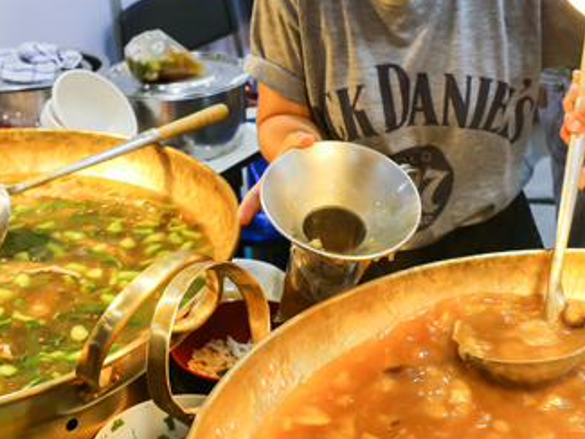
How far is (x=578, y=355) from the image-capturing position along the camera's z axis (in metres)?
1.44

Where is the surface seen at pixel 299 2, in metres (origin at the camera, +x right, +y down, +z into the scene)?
(0.02, -0.62, 2.33)

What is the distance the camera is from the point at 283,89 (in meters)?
2.42

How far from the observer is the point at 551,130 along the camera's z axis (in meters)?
4.06

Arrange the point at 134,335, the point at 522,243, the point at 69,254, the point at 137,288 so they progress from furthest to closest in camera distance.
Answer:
the point at 522,243
the point at 69,254
the point at 134,335
the point at 137,288

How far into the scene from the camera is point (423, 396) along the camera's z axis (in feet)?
4.75

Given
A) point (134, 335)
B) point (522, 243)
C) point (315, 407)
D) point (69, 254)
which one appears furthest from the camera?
point (522, 243)

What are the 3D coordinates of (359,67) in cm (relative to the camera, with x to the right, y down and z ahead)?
(19, -44, 232)

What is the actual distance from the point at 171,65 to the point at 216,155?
0.47m

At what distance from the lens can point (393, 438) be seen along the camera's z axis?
1.37m

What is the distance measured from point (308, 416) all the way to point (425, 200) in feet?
3.90

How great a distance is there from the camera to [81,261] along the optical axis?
6.89 ft

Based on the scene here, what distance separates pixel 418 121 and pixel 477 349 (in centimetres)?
105

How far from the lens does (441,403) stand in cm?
143

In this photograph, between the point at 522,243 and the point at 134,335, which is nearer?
the point at 134,335

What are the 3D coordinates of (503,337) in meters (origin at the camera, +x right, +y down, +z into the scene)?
(0.40, 0.22, 1.50)

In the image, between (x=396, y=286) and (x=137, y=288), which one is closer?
(x=137, y=288)

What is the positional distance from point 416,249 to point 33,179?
45.3 inches

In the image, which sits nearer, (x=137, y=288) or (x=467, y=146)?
(x=137, y=288)

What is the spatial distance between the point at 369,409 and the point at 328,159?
1.80ft

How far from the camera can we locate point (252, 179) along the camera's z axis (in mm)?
4024

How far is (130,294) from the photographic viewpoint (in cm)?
113

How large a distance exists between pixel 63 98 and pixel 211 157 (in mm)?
699
